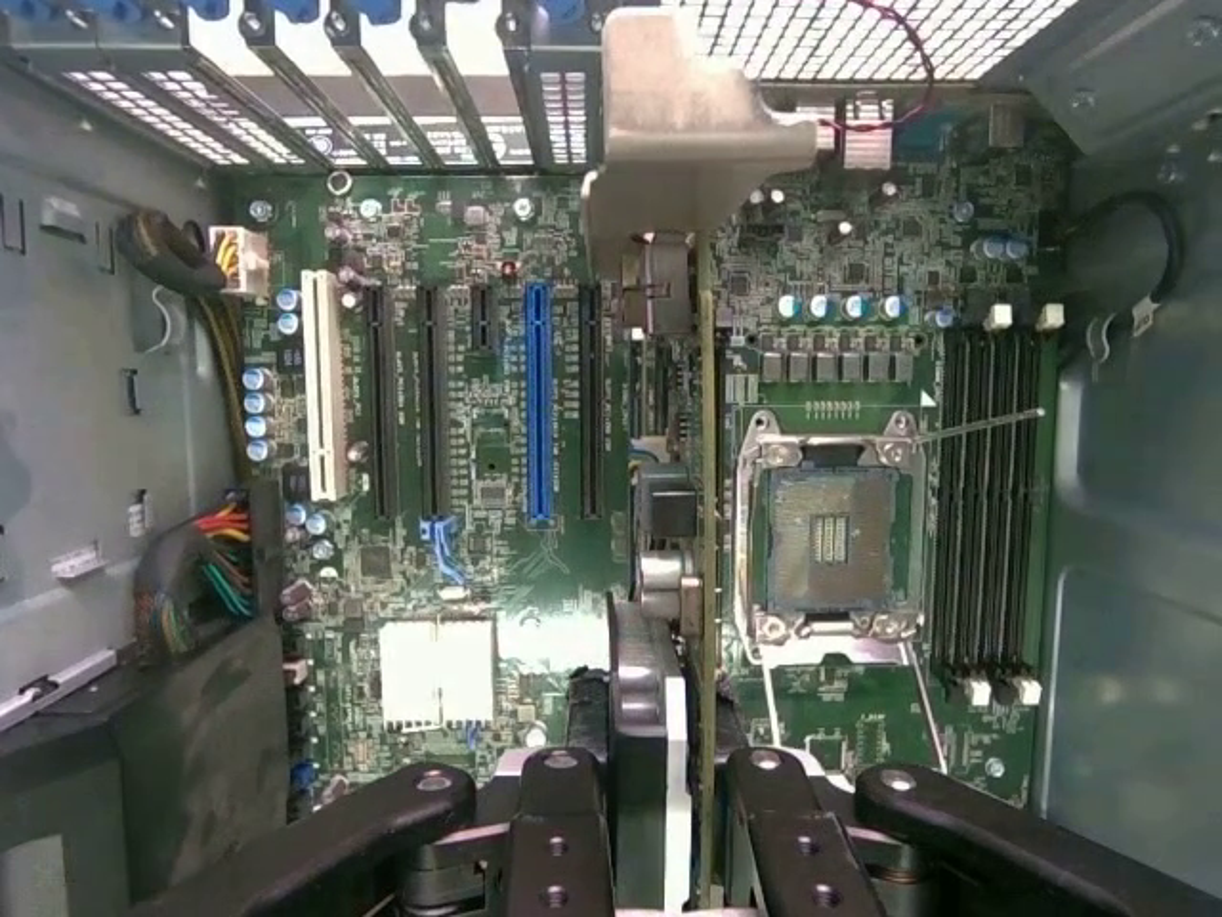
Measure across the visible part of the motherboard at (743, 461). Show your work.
Physical span ≈ 31.6 cm
Opposite edges: (257, 467), (1050, 458)
Span in the image = sqrt((1050 - 257)^2 + (467 - 458)^2) = 793 px
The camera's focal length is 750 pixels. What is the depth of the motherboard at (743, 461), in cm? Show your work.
Depth = focal length * physical span / span in the image = 750 * 31.6 / 793 = 29.9 cm
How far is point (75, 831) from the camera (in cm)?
18.0
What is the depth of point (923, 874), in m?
0.094
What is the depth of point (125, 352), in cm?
23.2
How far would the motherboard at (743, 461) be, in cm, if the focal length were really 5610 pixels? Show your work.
Depth = focal length * physical span / span in the image = 5610 * 31.6 / 793 = 223.6 cm
